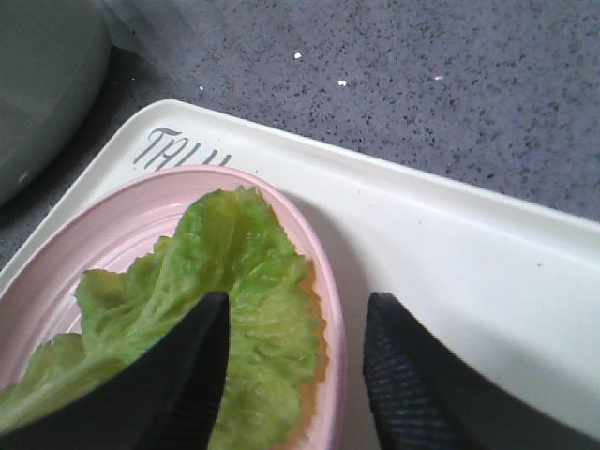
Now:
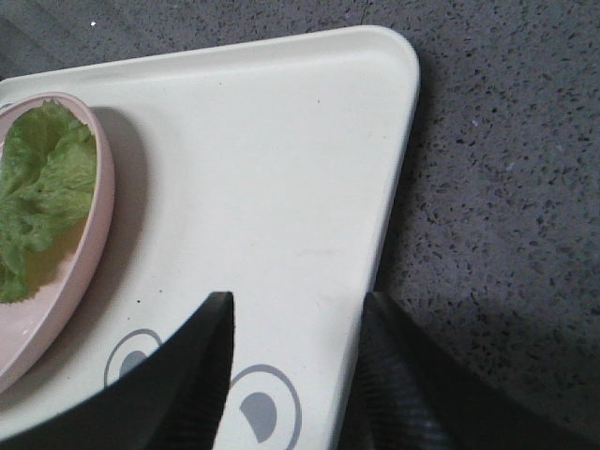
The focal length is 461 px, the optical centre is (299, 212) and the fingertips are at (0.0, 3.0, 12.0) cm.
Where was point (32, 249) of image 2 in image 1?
out of view
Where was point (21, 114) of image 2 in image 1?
[203, 194]
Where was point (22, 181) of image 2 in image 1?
[186, 300]
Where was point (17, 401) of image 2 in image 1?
out of view
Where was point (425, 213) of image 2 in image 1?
out of view
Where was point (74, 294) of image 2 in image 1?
out of view
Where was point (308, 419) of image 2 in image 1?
out of view
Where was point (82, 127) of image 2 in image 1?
[295, 259]
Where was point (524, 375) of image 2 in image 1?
out of view
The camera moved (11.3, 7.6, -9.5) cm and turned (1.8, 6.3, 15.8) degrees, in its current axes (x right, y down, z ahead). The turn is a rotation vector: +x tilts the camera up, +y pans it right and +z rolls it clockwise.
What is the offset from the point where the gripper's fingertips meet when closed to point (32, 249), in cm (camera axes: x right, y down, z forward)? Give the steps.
Same point in image 1: out of view, so can't triangulate
Depth ~ 24.6 cm
Right of the camera ~ -14.1 cm
Down from the camera ~ 1.9 cm
From the fingertips = (right, down, depth) - fingertips = (-14.1, 1.9, 24.6) - (0.0, 3.0, 12.0) = (-14.1, -1.1, 12.6) cm
Between the fingers? no
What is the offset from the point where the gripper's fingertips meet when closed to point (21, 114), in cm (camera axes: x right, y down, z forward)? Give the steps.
Same point in image 1: (203, 194)
Lens distortion: small
Corrected for the turn = (203, 194) rotated by (-1.8, -6.3, -15.8) degrees = (150, 243)
Shift in x = 150 - 21 = 129 px
Pixels from centre = 150 - 299 = -149 px
Depth = (focal length * move right - pixels from centre * move ahead) / shift = (461 * 11.3 - (-149) * (-9.5)) / 129 = (5209.3 - 1415.5) / 129 = 3793.8 / 129 = 29.4 cm
Right of the camera = (x - centre x) * depth / focal length = (21 - 299) * 29.4 / 461 = -17.7 cm
Down from the camera = (y - centre y) * depth / focal length = (114 - 212) * 29.4 / 461 = -6.2 cm
From the fingertips = (right, down, depth) - fingertips = (-17.7, -6.2, 29.4) - (0.0, 3.0, 12.0) = (-17.7, -9.2, 17.4) cm
Between the fingers? no
